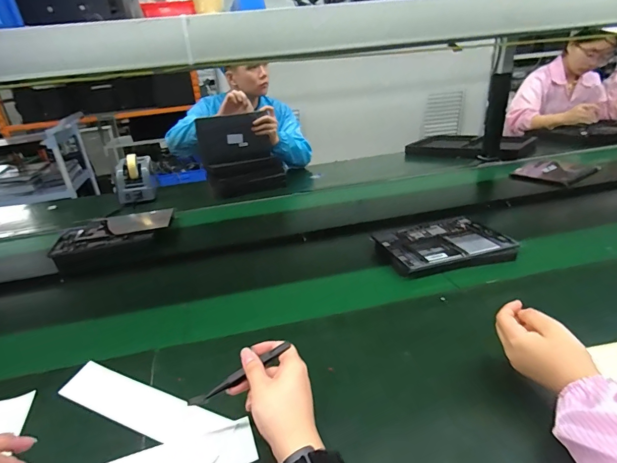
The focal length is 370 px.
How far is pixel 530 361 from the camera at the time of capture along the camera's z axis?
45.3 cm

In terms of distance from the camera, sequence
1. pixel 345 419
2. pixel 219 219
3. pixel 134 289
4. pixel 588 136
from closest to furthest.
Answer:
pixel 345 419 < pixel 134 289 < pixel 219 219 < pixel 588 136

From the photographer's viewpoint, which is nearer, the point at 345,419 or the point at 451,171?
the point at 345,419

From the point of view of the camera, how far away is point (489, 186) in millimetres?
1257

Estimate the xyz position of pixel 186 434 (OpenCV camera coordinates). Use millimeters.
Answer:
(-152, 250, 441)

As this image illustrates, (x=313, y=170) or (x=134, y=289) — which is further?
(x=313, y=170)

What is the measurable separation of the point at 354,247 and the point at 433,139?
1038mm

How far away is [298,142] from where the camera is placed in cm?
146.8

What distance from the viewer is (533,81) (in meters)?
1.74

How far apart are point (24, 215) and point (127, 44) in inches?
44.57

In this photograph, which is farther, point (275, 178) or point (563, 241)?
point (275, 178)

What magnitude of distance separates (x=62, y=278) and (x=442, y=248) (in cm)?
83.0

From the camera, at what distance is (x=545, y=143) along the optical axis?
1.58 metres

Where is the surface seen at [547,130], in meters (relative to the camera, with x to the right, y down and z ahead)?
(1.031, -0.440, 1.678)

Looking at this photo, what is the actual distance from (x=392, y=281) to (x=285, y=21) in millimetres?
487

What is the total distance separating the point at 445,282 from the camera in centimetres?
71.6

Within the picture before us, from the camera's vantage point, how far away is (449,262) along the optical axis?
74.4 centimetres

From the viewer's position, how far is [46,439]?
43.5 cm

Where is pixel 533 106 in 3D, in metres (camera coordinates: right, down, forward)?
(1.011, -0.568, 1.742)

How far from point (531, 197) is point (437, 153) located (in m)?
0.53

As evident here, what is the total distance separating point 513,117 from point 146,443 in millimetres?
1923

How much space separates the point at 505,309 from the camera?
49.8 cm

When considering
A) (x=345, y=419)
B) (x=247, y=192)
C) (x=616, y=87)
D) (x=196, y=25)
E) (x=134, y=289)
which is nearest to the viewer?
(x=196, y=25)
